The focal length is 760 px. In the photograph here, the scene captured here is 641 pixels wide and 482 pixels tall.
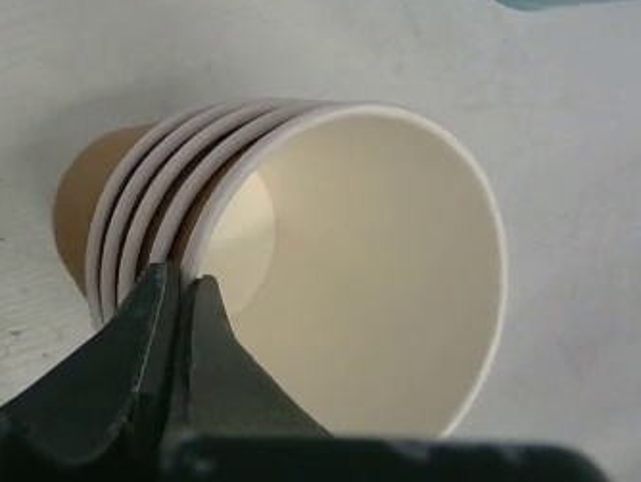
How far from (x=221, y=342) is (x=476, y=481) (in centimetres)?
7.3

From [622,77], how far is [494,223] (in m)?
0.313

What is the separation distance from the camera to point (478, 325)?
18.7 cm

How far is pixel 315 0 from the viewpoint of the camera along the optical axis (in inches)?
13.28

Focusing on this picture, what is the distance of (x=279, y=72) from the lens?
335mm

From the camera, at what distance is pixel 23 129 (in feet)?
0.923

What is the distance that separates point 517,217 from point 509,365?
3.36 inches

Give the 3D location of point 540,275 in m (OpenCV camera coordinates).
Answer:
(0.121, 0.019, 0.447)

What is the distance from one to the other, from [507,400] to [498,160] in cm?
14.0

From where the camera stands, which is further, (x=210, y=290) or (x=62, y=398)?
(x=210, y=290)

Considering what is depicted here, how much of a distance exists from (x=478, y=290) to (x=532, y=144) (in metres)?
0.256

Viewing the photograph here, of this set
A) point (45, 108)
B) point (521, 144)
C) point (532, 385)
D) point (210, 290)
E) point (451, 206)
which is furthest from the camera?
point (532, 385)

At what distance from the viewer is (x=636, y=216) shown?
47.9 centimetres

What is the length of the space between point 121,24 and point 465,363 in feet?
0.635

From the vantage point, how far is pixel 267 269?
234 millimetres

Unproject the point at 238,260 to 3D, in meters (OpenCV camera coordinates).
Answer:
(-0.025, 0.006, 0.227)

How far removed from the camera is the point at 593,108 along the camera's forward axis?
443 mm

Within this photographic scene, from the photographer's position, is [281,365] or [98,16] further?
[98,16]

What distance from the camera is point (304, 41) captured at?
13.33 inches

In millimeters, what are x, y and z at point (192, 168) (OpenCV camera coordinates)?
(-28, -16, 163)

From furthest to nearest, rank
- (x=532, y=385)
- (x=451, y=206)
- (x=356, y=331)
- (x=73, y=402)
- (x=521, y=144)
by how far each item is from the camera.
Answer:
(x=532, y=385) > (x=521, y=144) > (x=356, y=331) > (x=451, y=206) > (x=73, y=402)

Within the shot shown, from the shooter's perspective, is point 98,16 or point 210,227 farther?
point 98,16

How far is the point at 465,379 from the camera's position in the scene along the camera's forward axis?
0.612 feet
